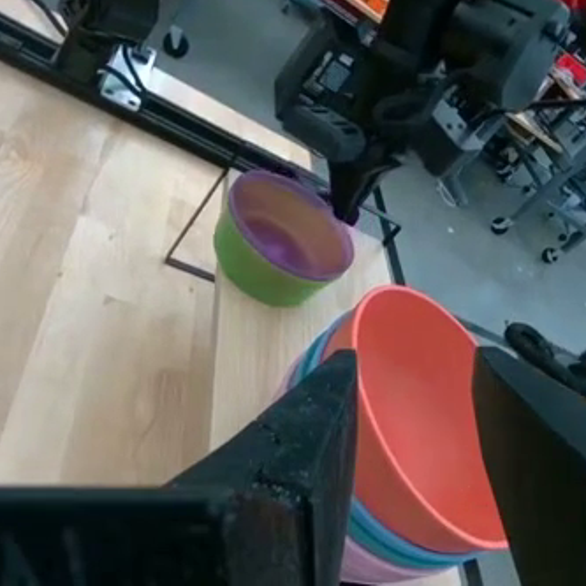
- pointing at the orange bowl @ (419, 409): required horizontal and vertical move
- Right 28 mm, down 141 mm.
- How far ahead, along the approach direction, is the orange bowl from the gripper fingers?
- 199 mm.
